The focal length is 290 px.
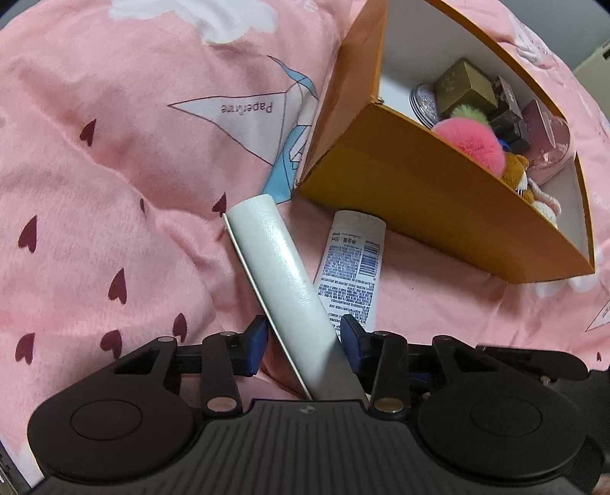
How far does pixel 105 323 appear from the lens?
0.319 ft

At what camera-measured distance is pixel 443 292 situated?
23.9 cm

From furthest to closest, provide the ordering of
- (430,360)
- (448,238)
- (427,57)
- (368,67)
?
1. (427,57)
2. (448,238)
3. (368,67)
4. (430,360)

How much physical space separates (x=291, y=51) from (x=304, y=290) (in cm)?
17.2

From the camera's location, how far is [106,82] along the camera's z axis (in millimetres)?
97

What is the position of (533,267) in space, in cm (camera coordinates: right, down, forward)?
(22.9, 1.3, 22.1)

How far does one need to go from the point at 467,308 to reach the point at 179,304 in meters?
0.25

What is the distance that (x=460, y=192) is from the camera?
0.498ft

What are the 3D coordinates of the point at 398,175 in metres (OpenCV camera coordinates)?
(0.054, -0.046, 0.157)

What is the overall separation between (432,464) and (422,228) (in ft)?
0.65

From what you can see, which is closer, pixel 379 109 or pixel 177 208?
pixel 379 109

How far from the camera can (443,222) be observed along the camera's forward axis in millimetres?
195

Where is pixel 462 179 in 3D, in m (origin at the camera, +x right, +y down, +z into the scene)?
(0.087, -0.042, 0.139)

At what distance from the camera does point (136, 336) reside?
0.10 meters

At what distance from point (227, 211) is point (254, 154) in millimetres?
47

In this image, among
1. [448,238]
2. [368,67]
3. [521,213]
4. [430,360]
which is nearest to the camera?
[430,360]

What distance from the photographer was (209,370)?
0.08 m

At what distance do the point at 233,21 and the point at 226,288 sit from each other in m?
0.18

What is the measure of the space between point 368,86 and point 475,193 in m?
0.09

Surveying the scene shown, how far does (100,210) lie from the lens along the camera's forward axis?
0.11 meters

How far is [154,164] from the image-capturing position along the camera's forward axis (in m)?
0.13

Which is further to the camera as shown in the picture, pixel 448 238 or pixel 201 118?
pixel 448 238
